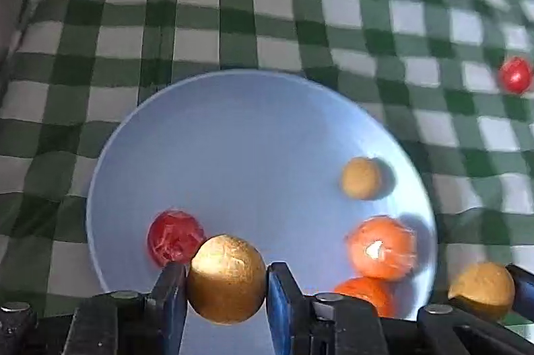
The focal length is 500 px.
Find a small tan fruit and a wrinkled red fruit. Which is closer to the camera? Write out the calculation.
Small tan fruit: pixel (361, 177), depth ≈ 29.6 cm
Wrinkled red fruit: pixel (174, 237), depth ≈ 24.8 cm
Compare the depths: 24.8 < 29.6
Closer: wrinkled red fruit
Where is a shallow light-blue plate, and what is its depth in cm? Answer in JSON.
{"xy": [244, 122], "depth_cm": 31.4}
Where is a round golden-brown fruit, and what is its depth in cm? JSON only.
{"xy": [227, 288], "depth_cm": 13.2}
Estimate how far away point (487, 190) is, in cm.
32.9
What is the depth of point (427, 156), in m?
0.34
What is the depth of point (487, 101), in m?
0.38
